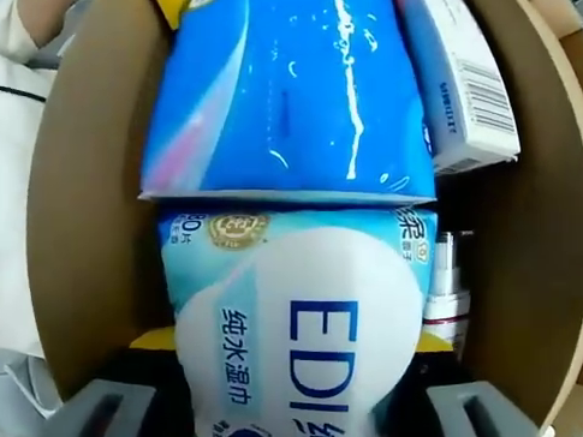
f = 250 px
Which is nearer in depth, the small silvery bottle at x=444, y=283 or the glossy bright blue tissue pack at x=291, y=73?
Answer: glossy bright blue tissue pack
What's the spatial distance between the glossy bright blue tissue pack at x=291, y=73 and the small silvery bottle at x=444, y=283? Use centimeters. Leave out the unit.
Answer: 10.5
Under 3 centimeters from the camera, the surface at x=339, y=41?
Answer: No.
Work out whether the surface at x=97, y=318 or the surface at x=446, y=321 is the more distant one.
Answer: surface at x=446, y=321
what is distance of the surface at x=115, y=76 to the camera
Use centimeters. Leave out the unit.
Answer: 6.4
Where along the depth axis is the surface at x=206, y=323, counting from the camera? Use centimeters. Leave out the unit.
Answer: 6.9
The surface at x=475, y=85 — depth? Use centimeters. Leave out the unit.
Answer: 6.4
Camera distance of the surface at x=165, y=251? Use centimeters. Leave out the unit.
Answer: 7.9
